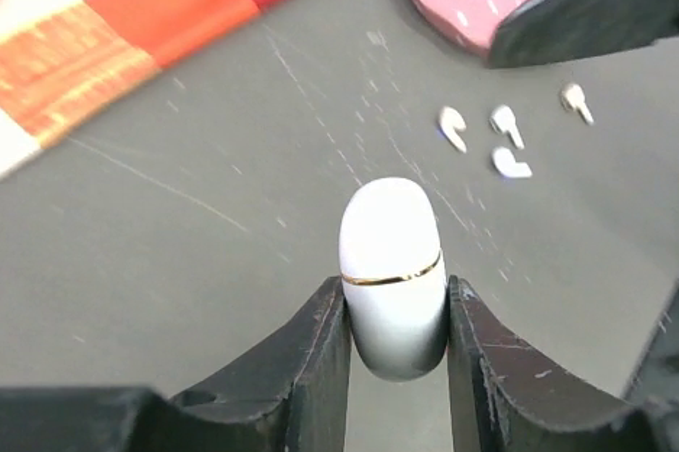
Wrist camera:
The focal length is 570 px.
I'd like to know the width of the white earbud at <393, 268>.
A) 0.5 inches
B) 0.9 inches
B) 0.9 inches
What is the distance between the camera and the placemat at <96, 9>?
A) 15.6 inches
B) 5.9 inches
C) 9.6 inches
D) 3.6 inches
A) 15.6 inches
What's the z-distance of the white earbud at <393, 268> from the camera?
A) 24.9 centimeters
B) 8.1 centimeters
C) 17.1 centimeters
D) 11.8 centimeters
D) 11.8 centimeters
